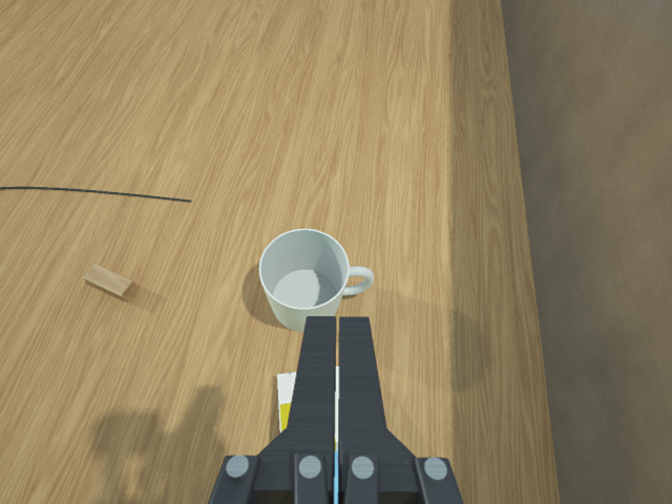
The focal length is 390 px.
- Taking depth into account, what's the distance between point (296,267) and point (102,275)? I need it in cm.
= 21.0
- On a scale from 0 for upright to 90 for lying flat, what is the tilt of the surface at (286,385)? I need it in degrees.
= 69
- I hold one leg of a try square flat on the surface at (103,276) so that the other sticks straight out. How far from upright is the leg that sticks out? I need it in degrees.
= 0
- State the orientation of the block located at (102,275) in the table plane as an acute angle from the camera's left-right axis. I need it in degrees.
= 24
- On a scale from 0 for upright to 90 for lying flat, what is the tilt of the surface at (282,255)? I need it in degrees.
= 3
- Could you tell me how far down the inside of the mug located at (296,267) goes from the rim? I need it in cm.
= 8.1
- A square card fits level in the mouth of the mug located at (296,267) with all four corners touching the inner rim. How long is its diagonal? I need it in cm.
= 8.3
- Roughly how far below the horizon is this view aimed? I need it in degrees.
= 61
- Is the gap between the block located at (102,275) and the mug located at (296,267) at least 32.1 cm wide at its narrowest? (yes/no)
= No
